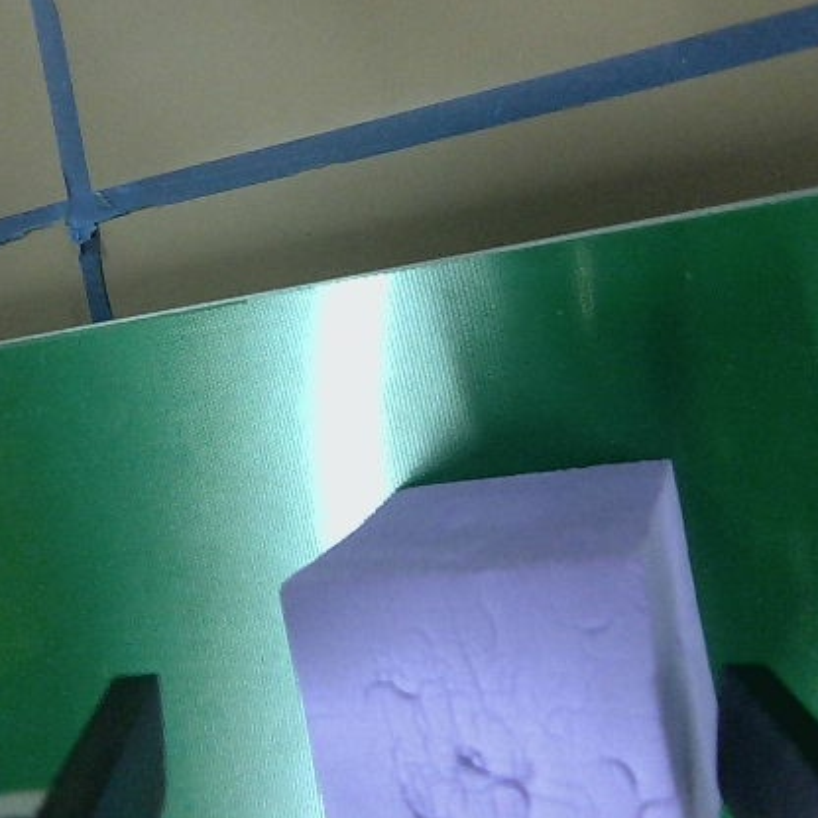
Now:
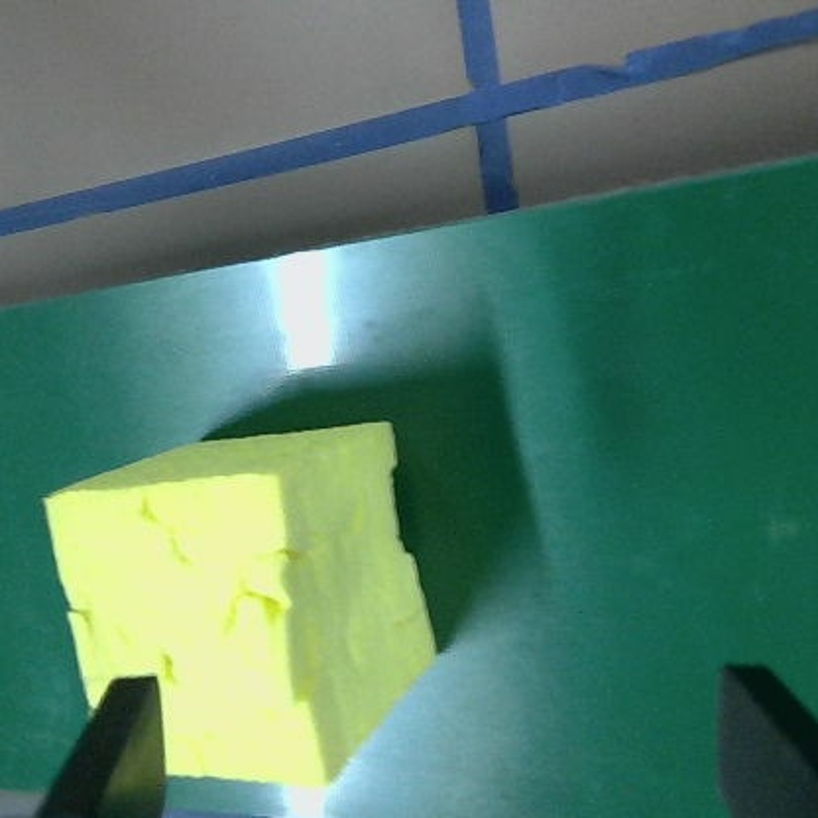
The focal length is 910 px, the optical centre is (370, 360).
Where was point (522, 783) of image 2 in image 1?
out of view
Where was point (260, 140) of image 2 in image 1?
[567, 61]
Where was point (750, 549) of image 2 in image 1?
out of view
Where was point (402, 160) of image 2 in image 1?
[778, 78]
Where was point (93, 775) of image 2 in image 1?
on the gripper
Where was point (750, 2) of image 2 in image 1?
out of view
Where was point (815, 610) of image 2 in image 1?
out of view
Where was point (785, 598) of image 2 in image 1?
out of view
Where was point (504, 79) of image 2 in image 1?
out of view
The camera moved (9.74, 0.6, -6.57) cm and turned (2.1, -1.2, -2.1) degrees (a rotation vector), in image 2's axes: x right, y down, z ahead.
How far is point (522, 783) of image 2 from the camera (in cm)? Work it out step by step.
Match in image 1: out of view, so can't triangulate
Depth by eye ≈ 21.8 cm
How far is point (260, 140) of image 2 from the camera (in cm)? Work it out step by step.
Match in image 1: (567, 61)
Lens distortion: small
Corrected for the turn = (567, 61) rotated by (-2.1, 1.2, 2.1) degrees = (595, 104)
Parallax in x = 595 - 260 = 335 px
Pixels from centre = 595 - 370 = 225 px
Depth = (focal length × move right - pixels from centre × move ahead) / parallax = (910 × 9.74 - 225 × (-6.57)) / 335 = (8863.4 - (-1478.25)) / 335 = 10341.65 / 335 = 30.9 cm
